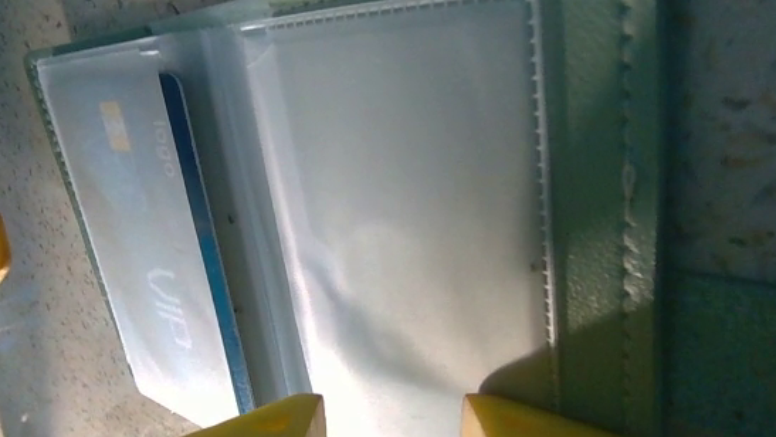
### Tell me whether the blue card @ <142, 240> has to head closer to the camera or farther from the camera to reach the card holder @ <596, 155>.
Closer.

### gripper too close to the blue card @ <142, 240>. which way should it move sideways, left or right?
Right.

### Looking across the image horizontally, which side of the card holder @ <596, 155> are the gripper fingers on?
Left.

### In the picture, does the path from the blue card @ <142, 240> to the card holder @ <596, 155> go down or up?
Up.

